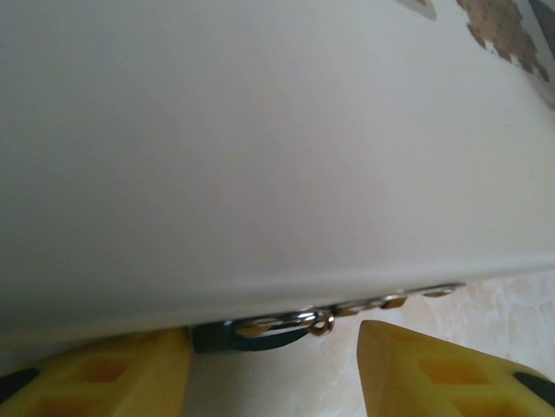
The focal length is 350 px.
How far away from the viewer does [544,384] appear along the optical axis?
0.202 feet

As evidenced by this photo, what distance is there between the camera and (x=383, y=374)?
0.075 meters

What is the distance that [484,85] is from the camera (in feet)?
0.212

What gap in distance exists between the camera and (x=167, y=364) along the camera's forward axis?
75mm

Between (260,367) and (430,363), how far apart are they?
5.7 centimetres

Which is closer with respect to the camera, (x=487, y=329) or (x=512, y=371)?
(x=512, y=371)

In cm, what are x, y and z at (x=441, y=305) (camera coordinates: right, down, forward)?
(7.9, 4.7, 16.6)

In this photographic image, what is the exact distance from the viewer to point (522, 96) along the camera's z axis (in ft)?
0.240

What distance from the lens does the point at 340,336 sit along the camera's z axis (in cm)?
13.0

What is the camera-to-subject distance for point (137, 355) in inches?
2.75

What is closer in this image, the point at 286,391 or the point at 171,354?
the point at 171,354

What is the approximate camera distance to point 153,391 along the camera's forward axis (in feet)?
0.220

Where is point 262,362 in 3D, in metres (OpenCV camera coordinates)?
(-0.005, 0.050, 0.111)

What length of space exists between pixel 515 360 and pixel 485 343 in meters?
0.025

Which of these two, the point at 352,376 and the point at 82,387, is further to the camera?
the point at 352,376

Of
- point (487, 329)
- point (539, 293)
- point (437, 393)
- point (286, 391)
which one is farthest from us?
point (539, 293)

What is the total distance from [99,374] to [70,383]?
1.1 centimetres

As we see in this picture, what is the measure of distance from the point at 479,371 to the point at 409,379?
0.015 meters

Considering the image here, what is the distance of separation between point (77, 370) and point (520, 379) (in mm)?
83

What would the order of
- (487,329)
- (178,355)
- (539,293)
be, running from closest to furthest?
(178,355)
(487,329)
(539,293)

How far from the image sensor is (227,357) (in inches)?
4.16

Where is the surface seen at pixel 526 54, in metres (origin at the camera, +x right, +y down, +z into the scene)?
(0.060, -0.037, 0.084)

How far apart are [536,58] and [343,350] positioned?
0.107 m
